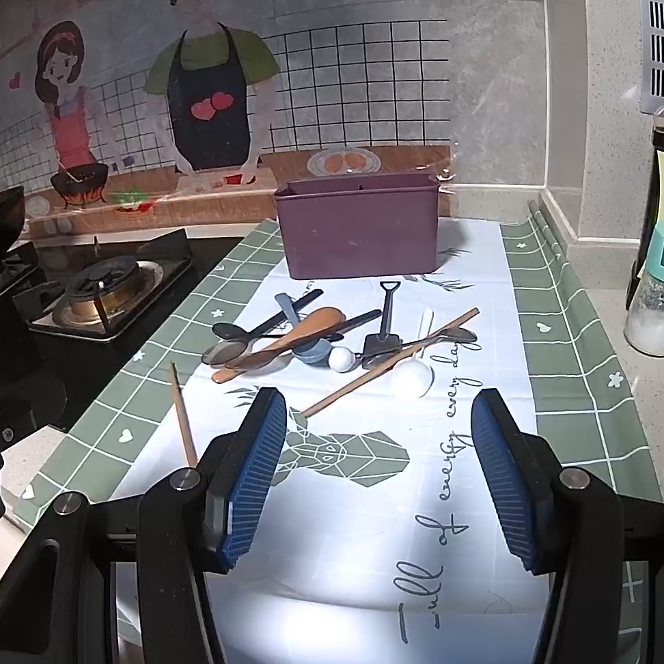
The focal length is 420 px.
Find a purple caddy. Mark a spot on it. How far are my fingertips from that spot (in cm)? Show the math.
Where the fingertips would meet: at (382, 404), depth ≈ 12.9 cm
Purple caddy: at (358, 226), depth ≈ 47.0 cm
Ahead = object depth - fingertip depth = 47.0 - 12.9 = 34.1 cm
Right of the fingertips ≈ -2.4 cm
Down from the fingertips ≈ -10.7 cm
Straight-line distance = sqrt(ahead^2 + right^2 + down^2) = sqrt(34.1^2 + (-2.4)^2 + (-10.7)^2) = 35.8 cm
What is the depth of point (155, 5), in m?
0.54
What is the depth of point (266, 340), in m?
0.41
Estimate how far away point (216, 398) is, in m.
0.34
